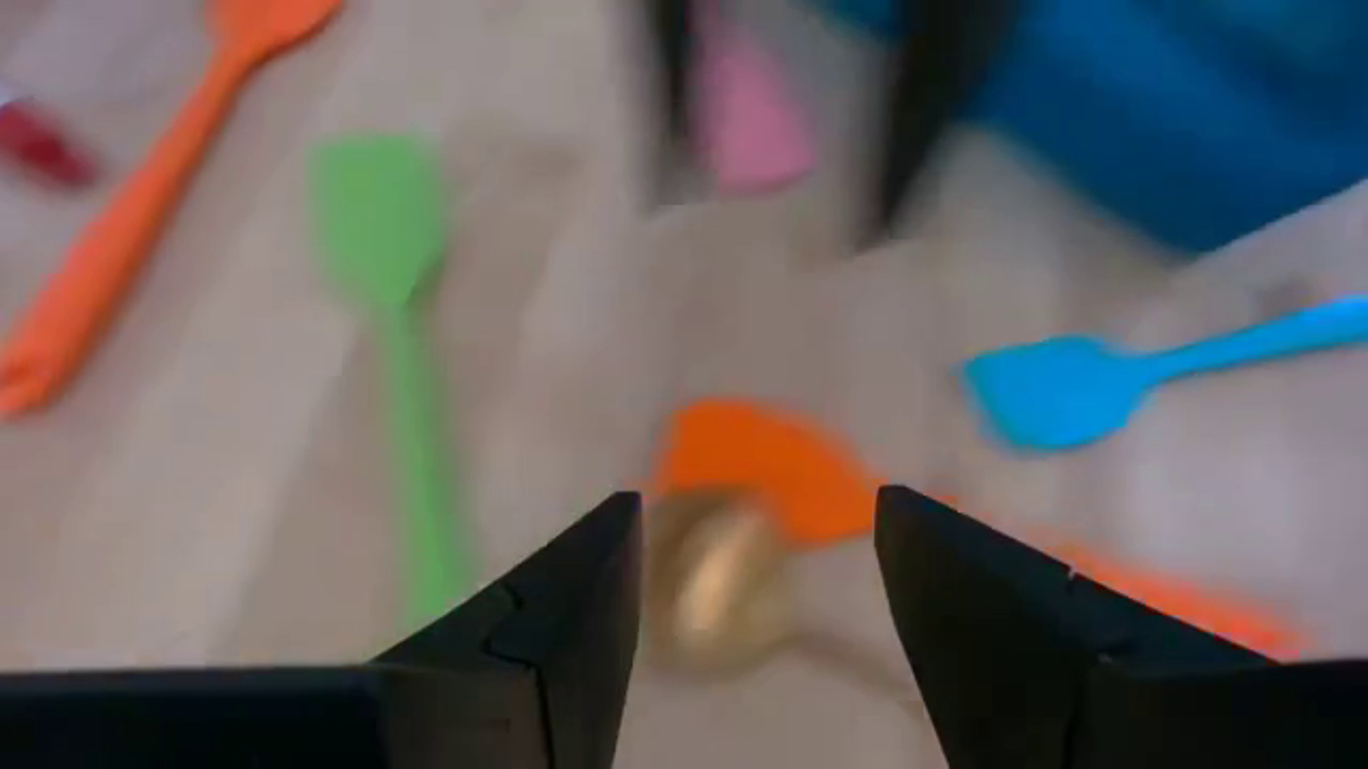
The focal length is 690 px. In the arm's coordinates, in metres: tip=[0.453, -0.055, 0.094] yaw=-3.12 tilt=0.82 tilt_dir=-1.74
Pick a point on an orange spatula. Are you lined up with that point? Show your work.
Orange spatula: pixel (30, 351)
Spot straight below the gripper: (667, 596)
Error right in the image: about -0.175 m
Error up in the image: about 0.061 m
Image right, in the arm's axes = (cos(yaw), sin(yaw)) = (cos(-3.12), sin(-3.12)) = (-1.000, -0.022)
Image up, in the arm's axes = (-sin(yaw), cos(yaw)) = (0.022, -1.000)
Move = error right * image right + error up * image up = -0.175 * (-1.000, -0.022) + 0.061 * (0.022, -1.000) = (0.176, -0.057) m
Target = tip + move = (0.453, -0.055) + (0.176, -0.057) = (0.629, -0.112) m
Length of the move = sqrt(0.176^2 + (-0.057)^2) = 0.185 m
Lined up (within 0.02 m)? 0.185 >= 0.02, so no
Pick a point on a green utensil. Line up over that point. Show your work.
Green utensil: pixel (372, 174)
Spot straight below the gripper: (667, 596)
Error right in the image: about -0.101 m
Error up in the image: about 0.137 m
Image right, in the arm's axes = (cos(yaw), sin(yaw)) = (cos(-3.12), sin(-3.12)) = (-1.000, -0.022)
Image up, in the arm's axes = (-sin(yaw), cos(yaw)) = (0.022, -1.000)
Move = error right * image right + error up * image up = -0.101 * (-1.000, -0.022) + 0.137 * (0.022, -1.000) = (0.104, -0.135) m
Target = tip + move = (0.453, -0.055) + (0.104, -0.135) = (0.557, -0.190) m
Length of the move = sqrt(0.104^2 + (-0.135)^2) = 0.170 m
Lined up already (within 0.02 m)? 0.170 >= 0.02, so no
